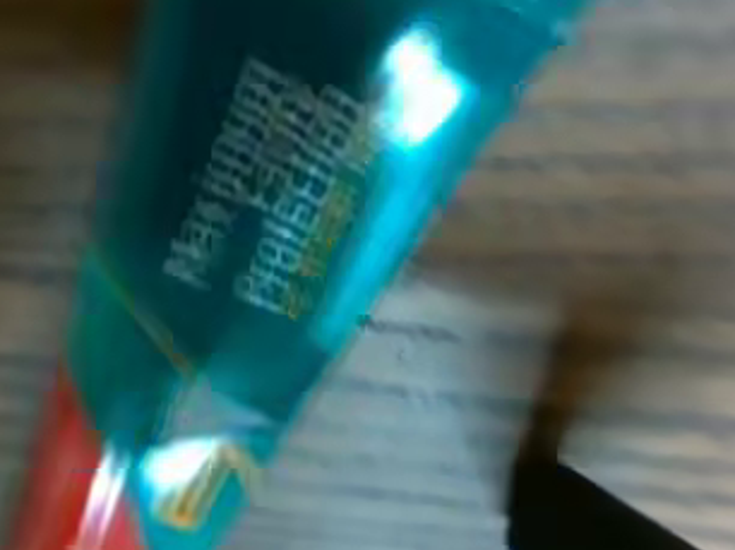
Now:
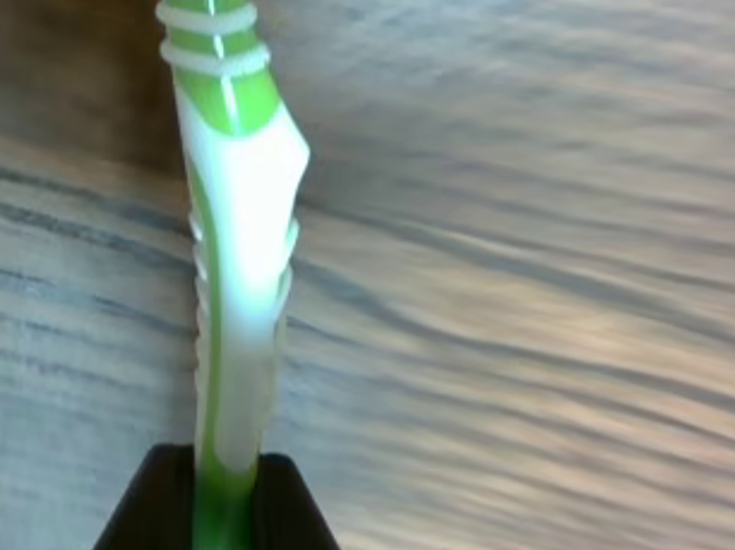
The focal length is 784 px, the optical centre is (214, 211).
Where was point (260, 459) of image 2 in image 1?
on the gripper
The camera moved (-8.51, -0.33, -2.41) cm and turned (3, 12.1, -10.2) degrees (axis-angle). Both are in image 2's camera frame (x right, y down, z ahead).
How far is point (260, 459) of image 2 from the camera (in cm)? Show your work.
Same point in image 1: it moves with the camera, so can't triangulate
Depth ≈ 8.7 cm
